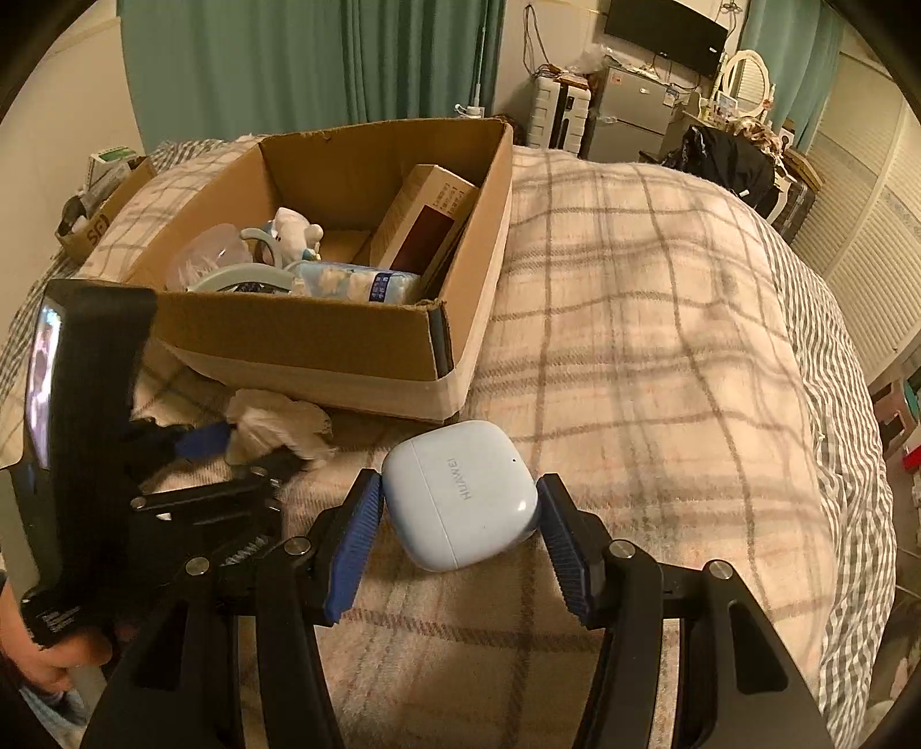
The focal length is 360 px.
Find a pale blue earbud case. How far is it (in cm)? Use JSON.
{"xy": [461, 496], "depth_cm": 10.5}
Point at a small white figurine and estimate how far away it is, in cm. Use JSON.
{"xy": [297, 230], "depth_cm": 23.9}
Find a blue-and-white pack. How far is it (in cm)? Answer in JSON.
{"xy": [357, 284], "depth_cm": 15.6}
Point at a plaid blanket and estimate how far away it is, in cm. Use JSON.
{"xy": [662, 322], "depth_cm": 19.6}
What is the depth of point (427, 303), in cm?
11.0
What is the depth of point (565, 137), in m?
1.41
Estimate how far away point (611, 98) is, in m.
1.20
